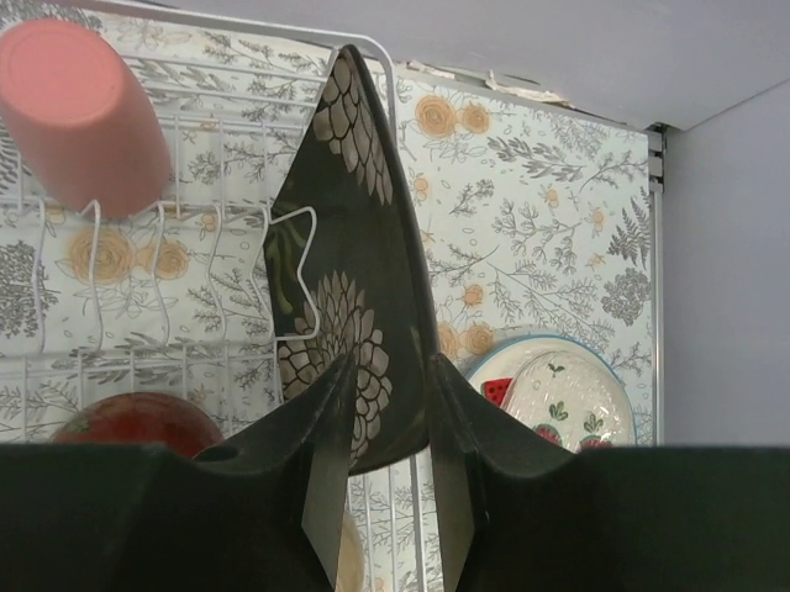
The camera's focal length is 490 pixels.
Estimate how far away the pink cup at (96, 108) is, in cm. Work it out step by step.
True span ≈ 6.5 cm
Edge pixels: (20, 151), (139, 84)
Span in the image = √((139 − 20)² + (151 − 84)²) = 137 px
Depth = focal length × true span ÷ span in the image = 490 × 6.5 ÷ 137 = 23.2 cm
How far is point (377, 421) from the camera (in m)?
0.218
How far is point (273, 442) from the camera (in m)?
0.080
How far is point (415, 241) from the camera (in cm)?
18.3
